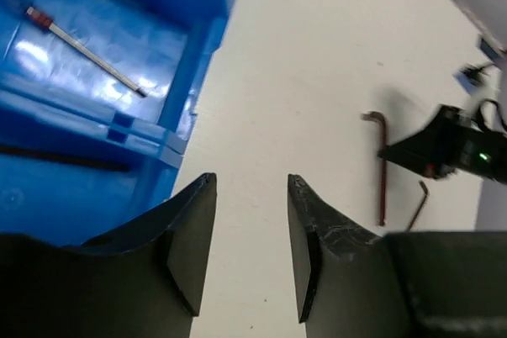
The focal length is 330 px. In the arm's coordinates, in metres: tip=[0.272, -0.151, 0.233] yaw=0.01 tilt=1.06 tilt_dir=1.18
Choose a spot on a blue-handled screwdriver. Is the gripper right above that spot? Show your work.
Blue-handled screwdriver: at (13, 2)
Going straight down, the gripper lands at: (134, 169)
Gap right in the image: about -0.101 m
Gap up in the image: about 0.142 m
Image right, in the arm's axes = (cos(yaw), sin(yaw)) = (cos(0.01), sin(0.01)) = (1.000, 0.010)
Image up, in the arm's axes = (-sin(yaw), cos(yaw)) = (-0.010, 1.000)
Move = gap right * image right + gap up * image up = -0.101 * (1.000, 0.010) + 0.142 * (-0.010, 1.000) = (-0.102, 0.141) m
Target = tip + move = (0.272, -0.151) + (-0.102, 0.141) = (0.170, -0.010) m
Distance to move = sqrt((-0.102)^2 + 0.141^2) = 0.174 m
Lined up (within 0.02 m)? 0.174 >= 0.02, so no
